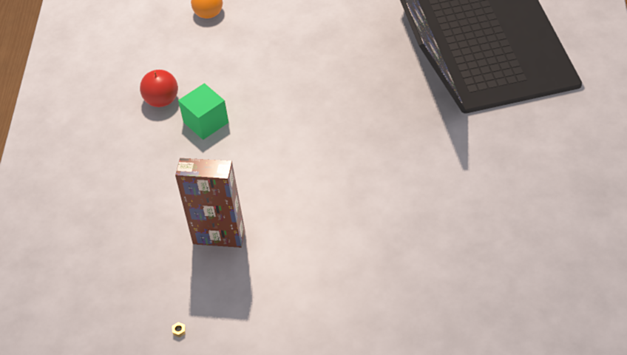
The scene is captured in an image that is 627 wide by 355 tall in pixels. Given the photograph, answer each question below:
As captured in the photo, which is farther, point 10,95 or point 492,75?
point 10,95

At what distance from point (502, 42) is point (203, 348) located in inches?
32.92

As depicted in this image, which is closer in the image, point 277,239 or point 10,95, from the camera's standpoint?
point 277,239

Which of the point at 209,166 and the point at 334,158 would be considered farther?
the point at 334,158

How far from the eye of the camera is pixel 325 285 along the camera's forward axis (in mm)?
1862

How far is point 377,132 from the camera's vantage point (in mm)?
2063

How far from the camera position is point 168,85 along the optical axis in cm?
209.5

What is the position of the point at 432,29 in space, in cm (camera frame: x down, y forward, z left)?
(-28.6, 220.1, -23.0)

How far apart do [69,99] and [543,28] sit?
91.9 centimetres

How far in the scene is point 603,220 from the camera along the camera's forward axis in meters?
1.91

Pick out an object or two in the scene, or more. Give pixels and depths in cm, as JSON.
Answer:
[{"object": "nut", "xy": [176, 328], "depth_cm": 182.5}, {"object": "cube", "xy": [203, 111], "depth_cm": 204.0}]

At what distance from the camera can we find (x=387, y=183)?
1.99 meters

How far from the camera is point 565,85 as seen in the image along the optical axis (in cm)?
208.8

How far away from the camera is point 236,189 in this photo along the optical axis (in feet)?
6.05

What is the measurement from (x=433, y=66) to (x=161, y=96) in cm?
50.8

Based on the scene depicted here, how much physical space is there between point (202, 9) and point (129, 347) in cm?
74.3

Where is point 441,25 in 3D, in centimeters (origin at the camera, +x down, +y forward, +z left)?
(-29.6, 220.6, -24.8)

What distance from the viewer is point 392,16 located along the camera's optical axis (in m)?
2.25
